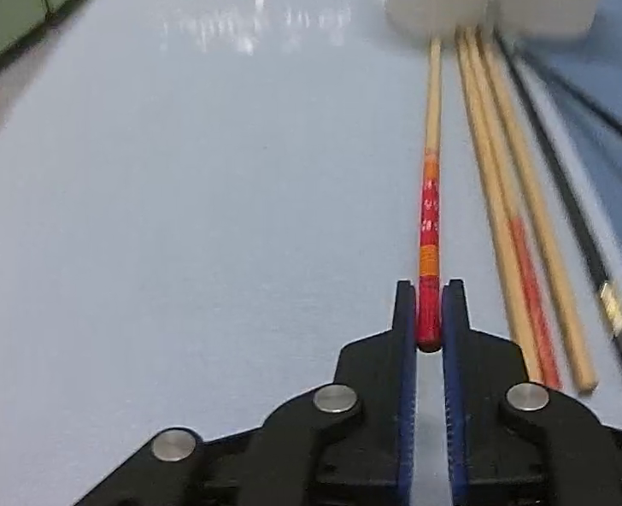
| the spot at (322, 161) depth | 24.0 cm. |
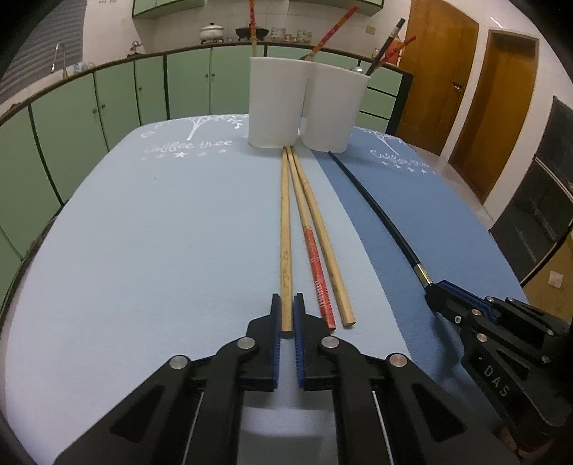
| the spot at (334, 145) depth | 28.0 cm. |
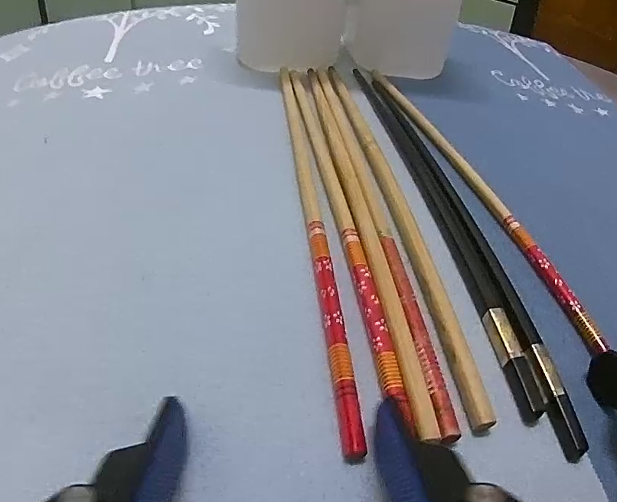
| the spot at (44, 381) depth | 12.4 cm. |
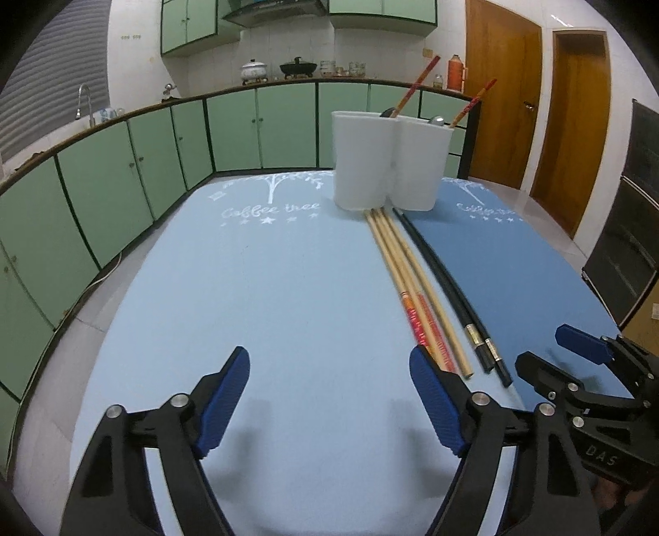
| the spot at (192, 128) depth | 147.0 cm. |
